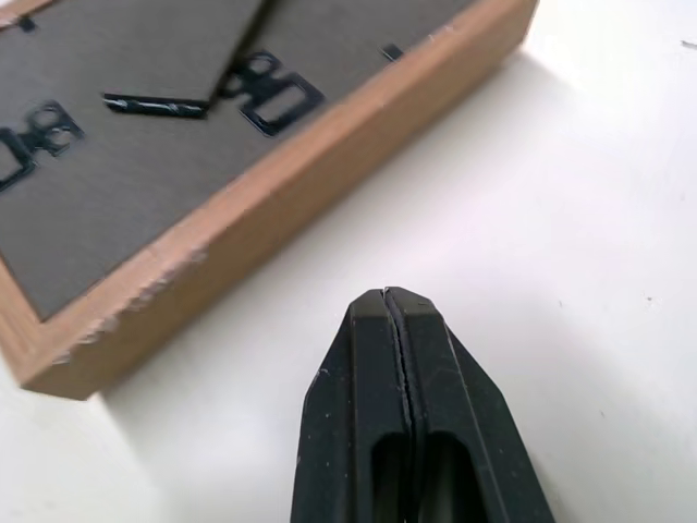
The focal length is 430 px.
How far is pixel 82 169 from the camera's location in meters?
0.108

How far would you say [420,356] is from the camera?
6.8 centimetres

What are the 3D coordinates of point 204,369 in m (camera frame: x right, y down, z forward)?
(-0.034, 0.027, 0.105)

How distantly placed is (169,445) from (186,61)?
4.00 inches

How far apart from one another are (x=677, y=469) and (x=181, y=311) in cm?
11.6

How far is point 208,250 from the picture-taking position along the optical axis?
0.097 meters

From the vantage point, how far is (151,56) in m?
0.123

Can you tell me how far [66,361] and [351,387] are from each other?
0.207 feet

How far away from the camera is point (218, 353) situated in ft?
0.350

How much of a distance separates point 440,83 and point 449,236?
4.3cm

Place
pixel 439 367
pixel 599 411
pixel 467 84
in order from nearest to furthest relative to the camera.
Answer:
1. pixel 439 367
2. pixel 599 411
3. pixel 467 84

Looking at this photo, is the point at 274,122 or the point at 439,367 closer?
the point at 439,367

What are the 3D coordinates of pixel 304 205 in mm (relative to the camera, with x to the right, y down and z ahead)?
(-10, -15, 113)

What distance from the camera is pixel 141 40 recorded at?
126 mm

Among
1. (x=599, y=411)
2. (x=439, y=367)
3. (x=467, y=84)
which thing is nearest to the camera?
(x=439, y=367)

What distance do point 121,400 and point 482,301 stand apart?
9.2 cm

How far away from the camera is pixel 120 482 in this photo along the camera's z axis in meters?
0.096

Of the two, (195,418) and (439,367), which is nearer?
(439,367)

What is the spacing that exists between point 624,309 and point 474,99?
7.5 cm

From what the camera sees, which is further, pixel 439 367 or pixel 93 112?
pixel 93 112

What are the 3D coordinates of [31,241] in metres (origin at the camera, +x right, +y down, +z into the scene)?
(-0.073, -0.005, 0.098)

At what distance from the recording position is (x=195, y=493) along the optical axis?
0.312ft

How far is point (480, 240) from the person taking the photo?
115mm
